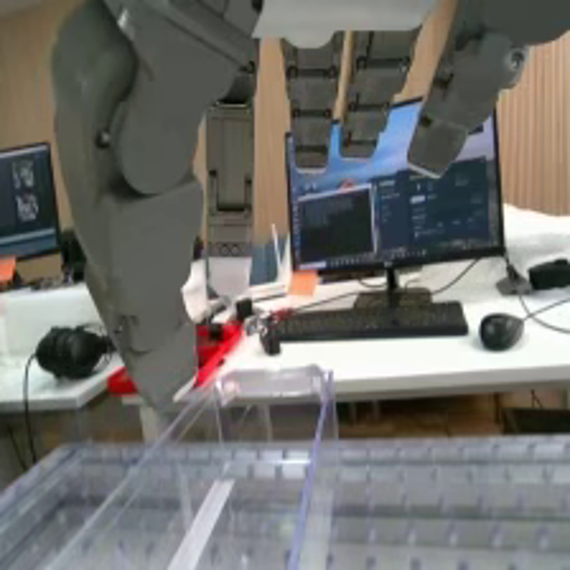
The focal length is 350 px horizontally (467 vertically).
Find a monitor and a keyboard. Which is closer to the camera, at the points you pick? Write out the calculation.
Monitor: at (377, 212), depth ≈ 92.0 cm
Keyboard: at (438, 319), depth ≈ 72.2 cm
Compare the depths: 72.2 < 92.0
Closer: keyboard
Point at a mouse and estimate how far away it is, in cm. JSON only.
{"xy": [497, 334], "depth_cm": 58.8}
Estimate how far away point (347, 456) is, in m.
0.29
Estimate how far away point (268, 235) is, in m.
2.82
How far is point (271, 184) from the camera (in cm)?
277.6
